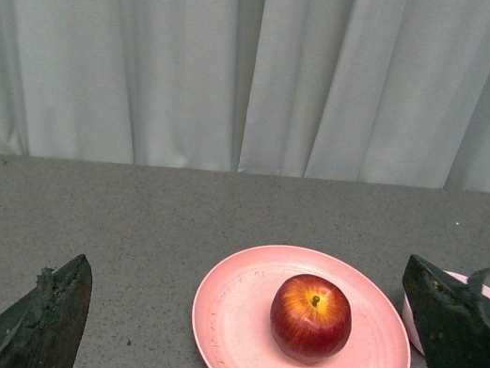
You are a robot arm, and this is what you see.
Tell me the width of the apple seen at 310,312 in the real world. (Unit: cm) 7.6
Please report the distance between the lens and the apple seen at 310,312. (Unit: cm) 34.8
